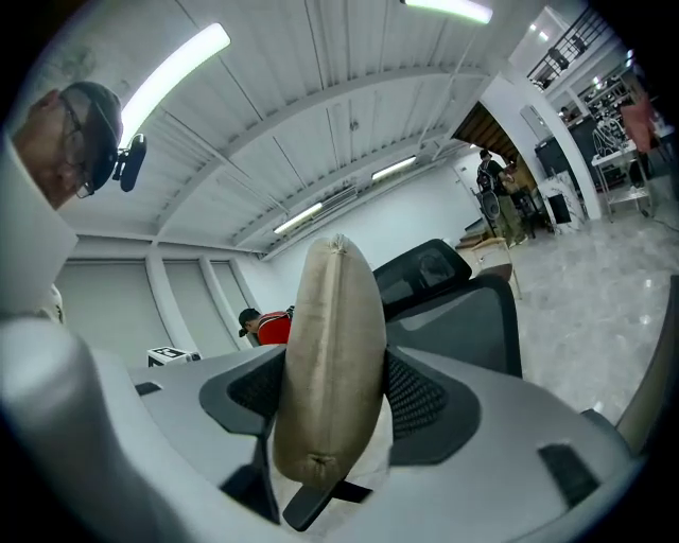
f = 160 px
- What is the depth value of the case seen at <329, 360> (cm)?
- Looking through the camera, the case seen at <329, 360> is about 6 cm away.
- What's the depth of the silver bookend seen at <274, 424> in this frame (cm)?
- I can't see the silver bookend here.
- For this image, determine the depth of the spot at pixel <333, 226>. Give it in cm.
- The spot at pixel <333, 226> is at a depth of 447 cm.
